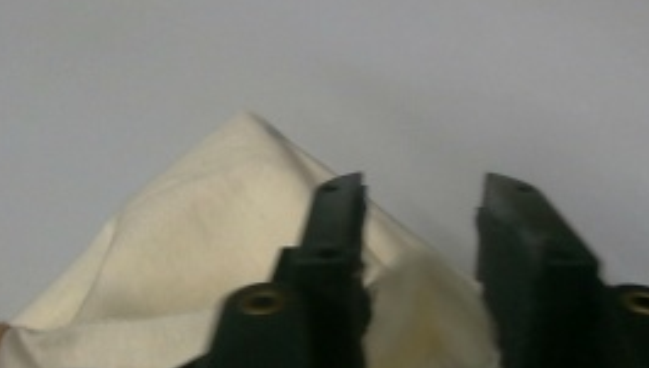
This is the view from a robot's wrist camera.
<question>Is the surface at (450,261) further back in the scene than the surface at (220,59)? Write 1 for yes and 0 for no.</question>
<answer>0</answer>
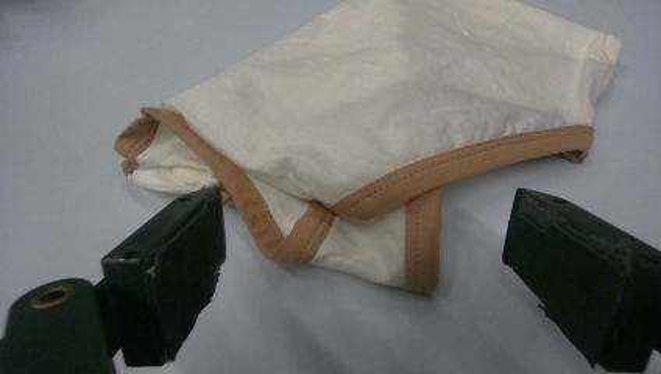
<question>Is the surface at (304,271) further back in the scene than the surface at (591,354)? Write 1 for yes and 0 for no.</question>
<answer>1</answer>
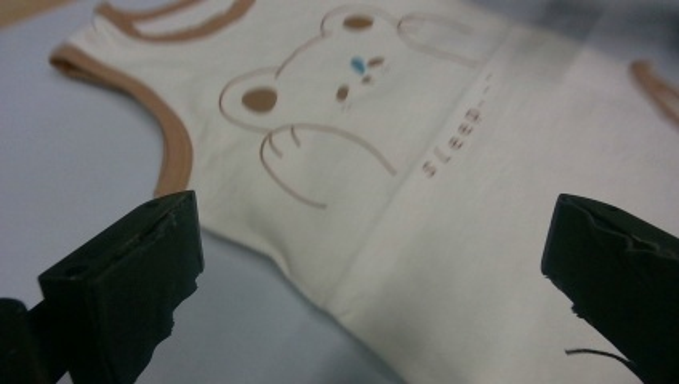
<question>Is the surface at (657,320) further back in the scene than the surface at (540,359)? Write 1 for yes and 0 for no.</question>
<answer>0</answer>
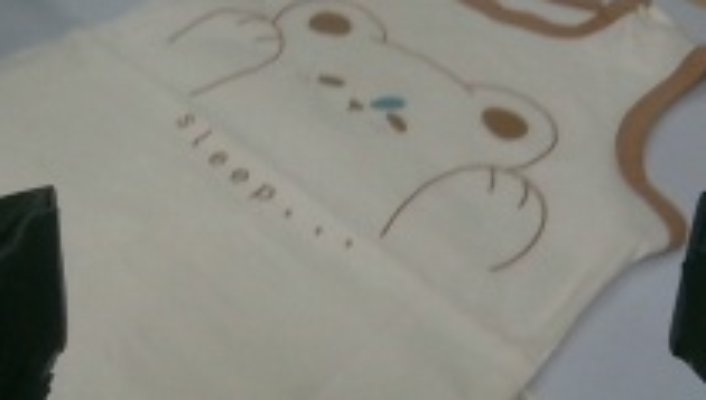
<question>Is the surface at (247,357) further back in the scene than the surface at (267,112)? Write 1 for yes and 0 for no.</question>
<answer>0</answer>
